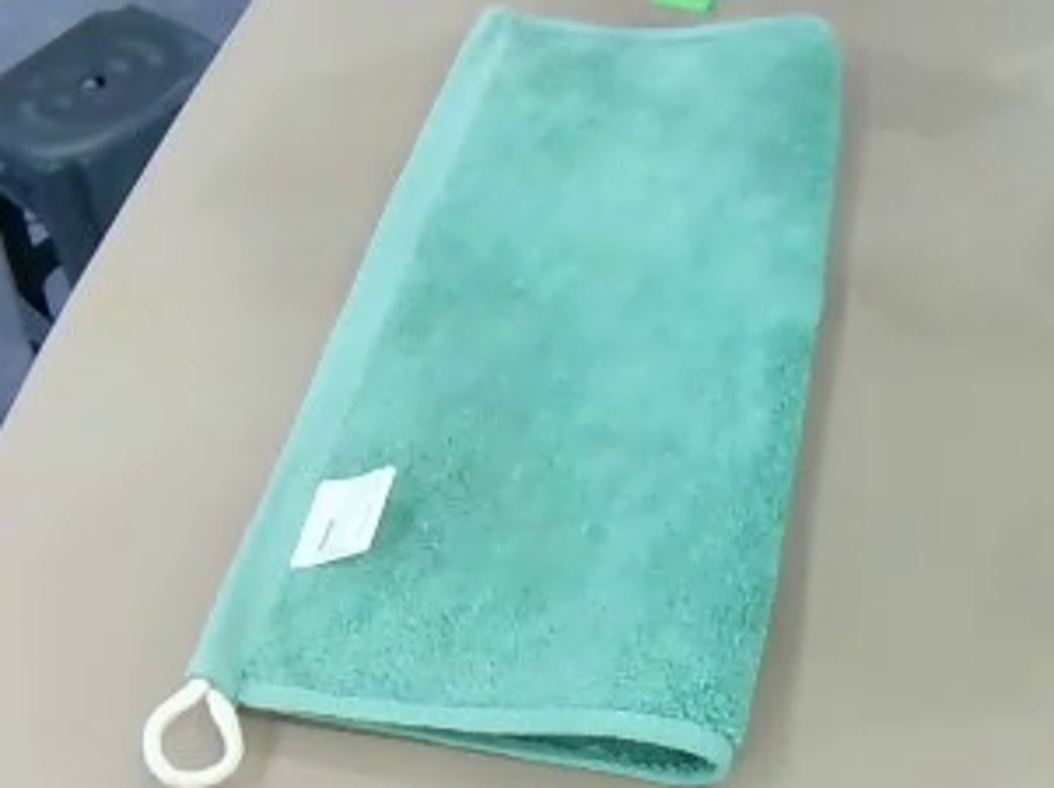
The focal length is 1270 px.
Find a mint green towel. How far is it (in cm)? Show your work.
Pixel: (572, 337)
Opposite edges: (320, 374), (797, 451)
Size in the image = sqrt((797 - 320)**2 + (451 - 374)**2) = 483 px
True size ~ 16.6 cm
Depth = focal length * true size / size in the image = 1270 * 16.6 / 483 = 43.6 cm
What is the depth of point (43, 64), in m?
1.226
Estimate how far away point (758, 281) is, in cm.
44.9
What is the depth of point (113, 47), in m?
1.237
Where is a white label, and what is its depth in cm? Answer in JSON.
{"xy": [348, 509], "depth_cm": 39.4}
